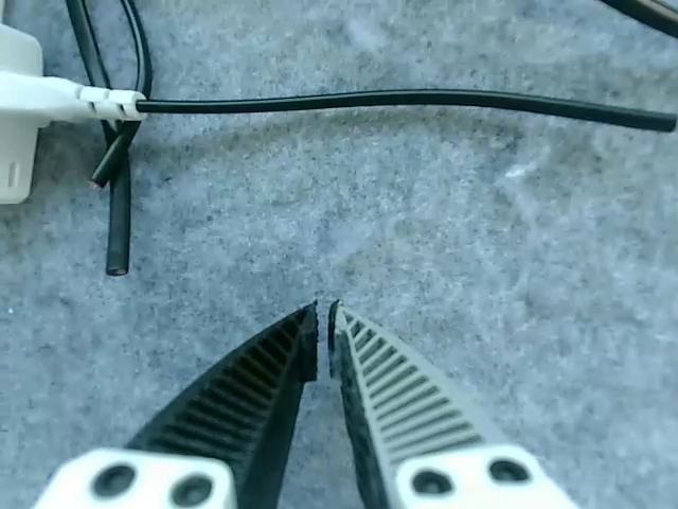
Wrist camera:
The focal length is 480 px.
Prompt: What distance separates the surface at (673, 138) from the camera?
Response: 14.0 cm.

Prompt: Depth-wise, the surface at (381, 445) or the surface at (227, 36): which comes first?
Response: The surface at (381, 445).

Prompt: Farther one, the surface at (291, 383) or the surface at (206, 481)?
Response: The surface at (291, 383).

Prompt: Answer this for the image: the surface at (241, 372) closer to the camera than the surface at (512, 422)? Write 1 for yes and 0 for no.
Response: 1

